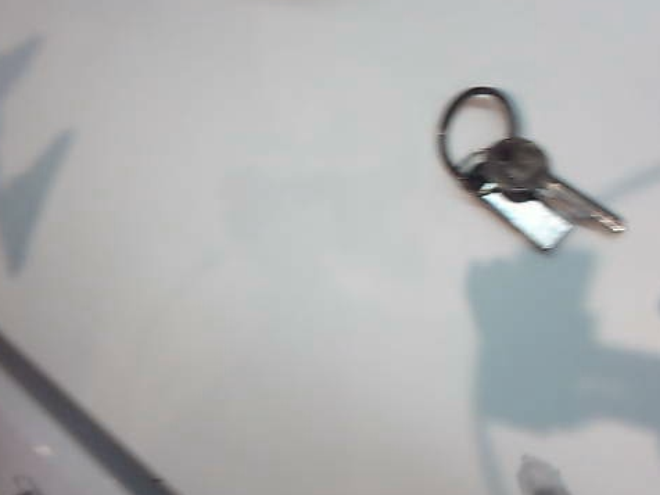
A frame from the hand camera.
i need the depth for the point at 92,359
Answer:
15.4 inches.
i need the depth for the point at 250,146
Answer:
12.5 inches.
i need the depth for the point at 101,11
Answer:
15.9 inches.
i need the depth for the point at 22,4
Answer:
18.2 inches.
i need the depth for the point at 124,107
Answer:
15.1 inches.
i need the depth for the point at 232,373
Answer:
12.5 inches.
